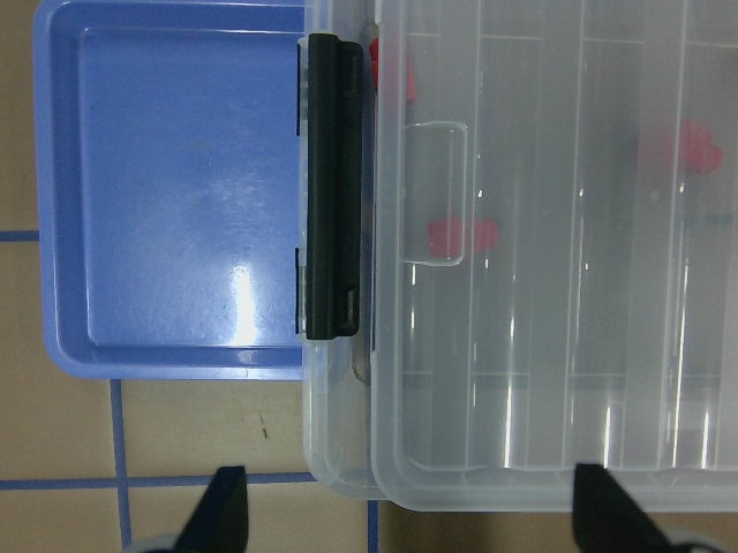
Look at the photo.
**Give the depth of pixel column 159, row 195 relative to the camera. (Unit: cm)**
About 48.1cm.

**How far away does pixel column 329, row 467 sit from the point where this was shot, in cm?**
About 32.6cm.

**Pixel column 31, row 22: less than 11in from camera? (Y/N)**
N.

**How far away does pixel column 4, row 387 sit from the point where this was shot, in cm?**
About 49.5cm.

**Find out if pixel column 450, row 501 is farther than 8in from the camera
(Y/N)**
Y.

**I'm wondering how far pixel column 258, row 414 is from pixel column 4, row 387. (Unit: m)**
About 0.238m.

